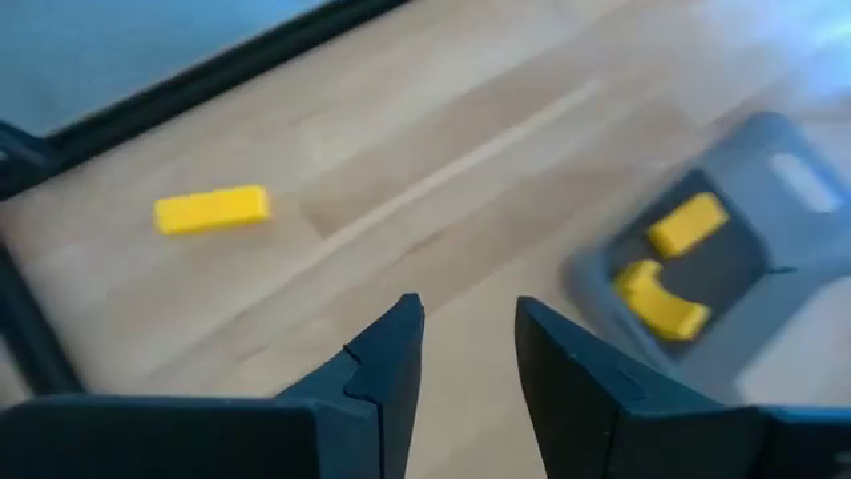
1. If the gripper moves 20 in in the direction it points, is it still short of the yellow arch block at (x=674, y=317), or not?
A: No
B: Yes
A: No
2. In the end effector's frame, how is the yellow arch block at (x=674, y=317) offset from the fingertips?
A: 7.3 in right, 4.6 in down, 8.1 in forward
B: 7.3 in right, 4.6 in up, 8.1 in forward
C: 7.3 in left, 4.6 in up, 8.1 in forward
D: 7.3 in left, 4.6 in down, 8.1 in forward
A: 7.3 in right, 4.6 in down, 8.1 in forward
